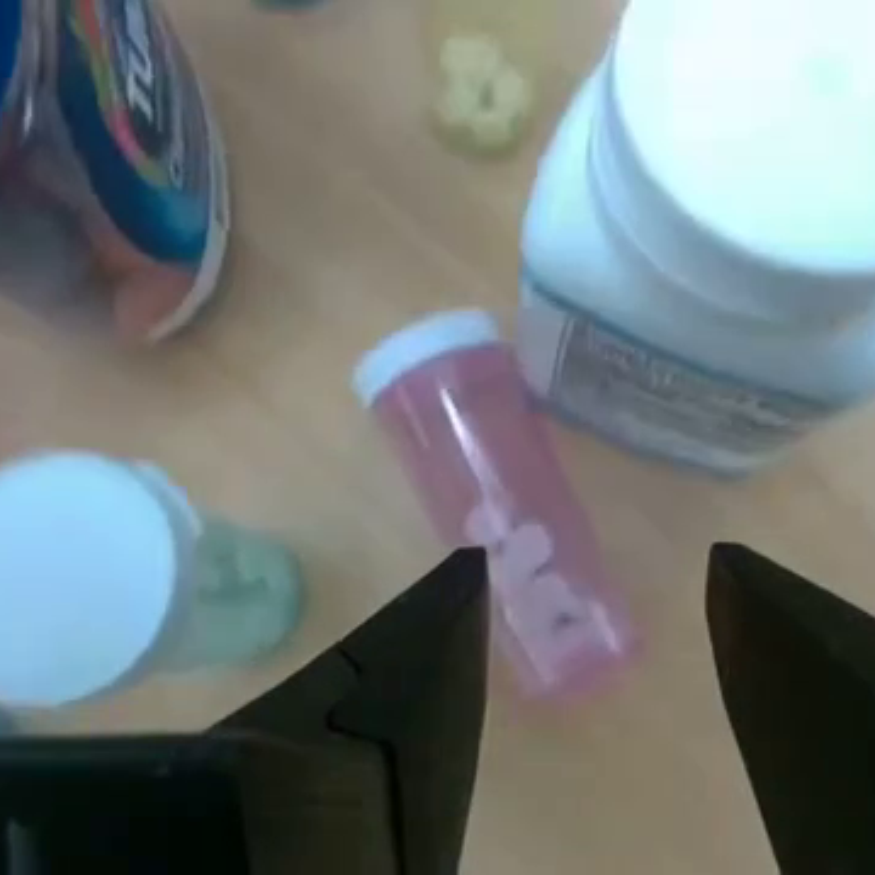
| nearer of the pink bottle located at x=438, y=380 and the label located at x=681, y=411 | label |
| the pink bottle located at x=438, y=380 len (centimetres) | 7 |
